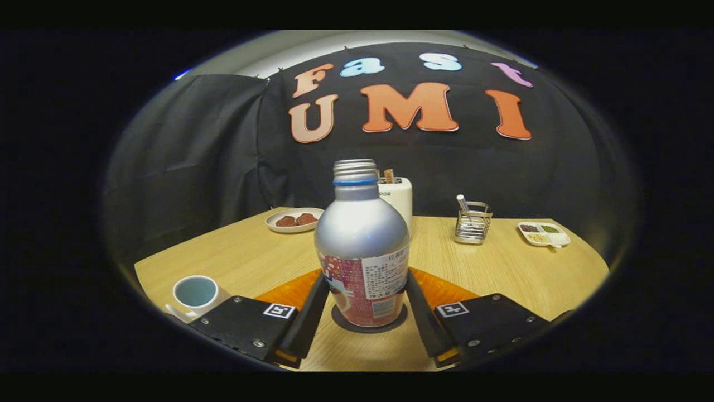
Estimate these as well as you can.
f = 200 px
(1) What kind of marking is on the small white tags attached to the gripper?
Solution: The tags have a black and white square marker pattern on them.
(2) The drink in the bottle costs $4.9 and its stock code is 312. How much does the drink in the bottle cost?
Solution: The drink costs $4.9.
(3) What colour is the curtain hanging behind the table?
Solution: The curtain is black.
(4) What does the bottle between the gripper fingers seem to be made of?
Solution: The bottle seems to be made of metal.
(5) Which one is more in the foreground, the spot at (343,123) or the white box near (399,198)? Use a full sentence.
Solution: Between the spot at (343,123) and the white box near (399,198), the one closer to the camera is the white box near (399,198).
